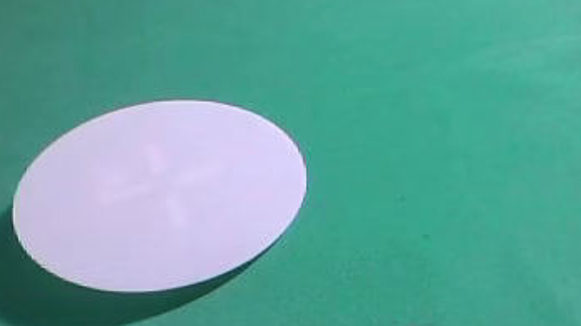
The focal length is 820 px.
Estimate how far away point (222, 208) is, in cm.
33.0
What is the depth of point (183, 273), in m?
0.304
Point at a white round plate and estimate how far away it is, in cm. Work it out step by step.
Pixel: (158, 195)
Edges: (16, 227), (304, 163)
Apparent size = sqrt((304 - 16)^2 + (227 - 163)^2) = 295 px
Real size ≈ 11.6 cm
Distance from the camera = focal length * real size / apparent size = 820 * 11.6 / 295 = 32.2 cm
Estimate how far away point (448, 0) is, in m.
0.442
